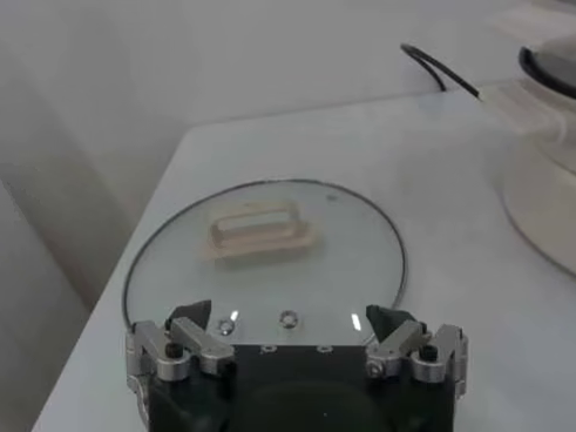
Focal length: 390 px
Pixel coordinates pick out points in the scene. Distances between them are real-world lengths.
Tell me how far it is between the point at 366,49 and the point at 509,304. 462 mm
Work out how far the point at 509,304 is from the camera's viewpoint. 323 mm
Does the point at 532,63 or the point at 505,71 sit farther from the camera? The point at 505,71
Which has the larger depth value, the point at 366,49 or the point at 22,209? The point at 22,209
